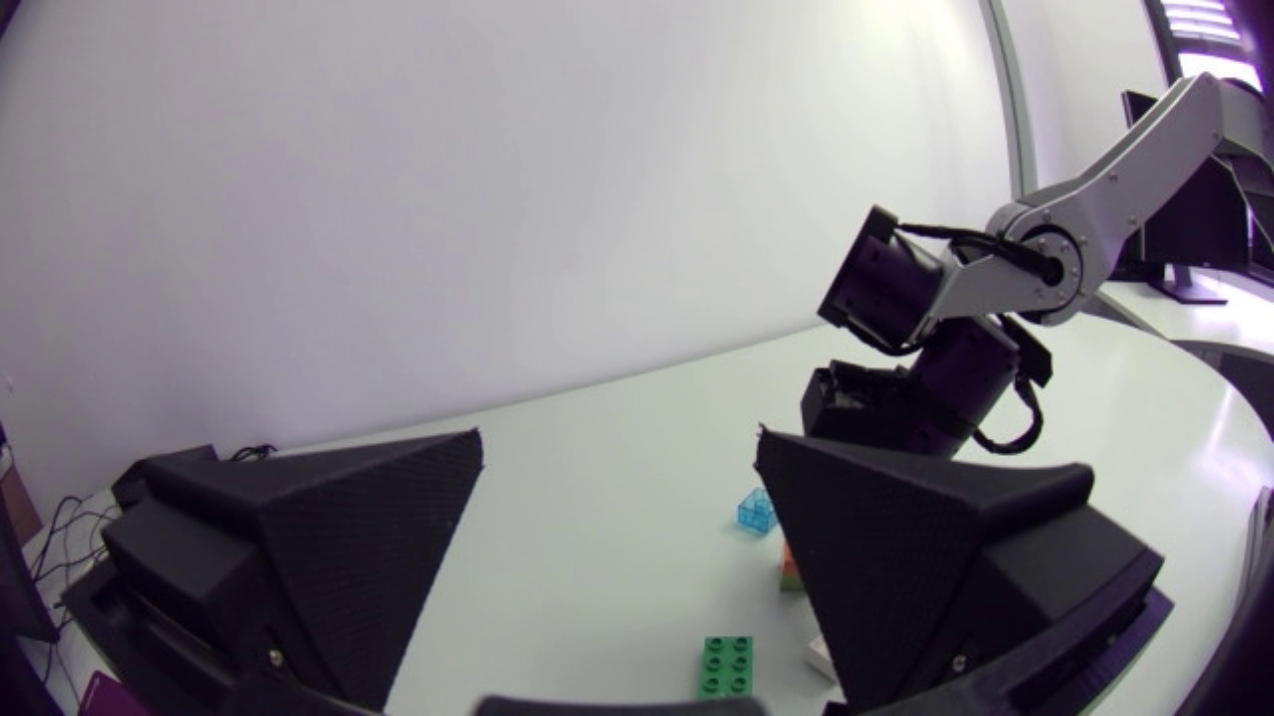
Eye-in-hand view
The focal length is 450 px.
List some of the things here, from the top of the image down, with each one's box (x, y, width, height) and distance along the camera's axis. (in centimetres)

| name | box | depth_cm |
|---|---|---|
| translucent blue toy brick | [737, 487, 39, 46] | 34.7 |
| green toy brick | [699, 636, 53, 64] | 21.4 |

